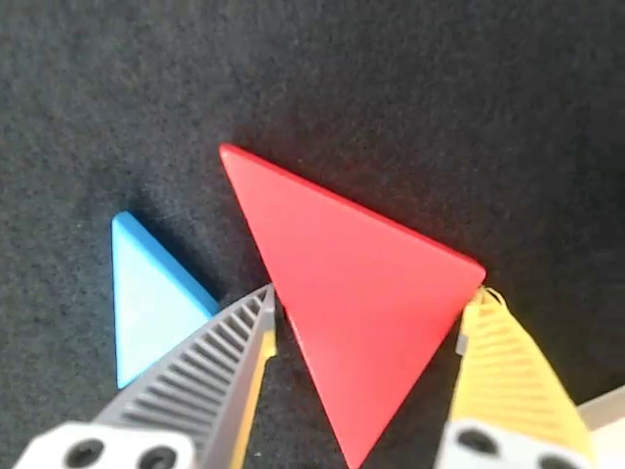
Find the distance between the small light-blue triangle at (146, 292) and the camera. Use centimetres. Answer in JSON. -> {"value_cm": 10.9}
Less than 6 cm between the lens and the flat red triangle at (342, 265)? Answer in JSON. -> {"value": false}
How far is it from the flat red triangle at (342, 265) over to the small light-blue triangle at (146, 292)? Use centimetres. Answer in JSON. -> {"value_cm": 4.8}
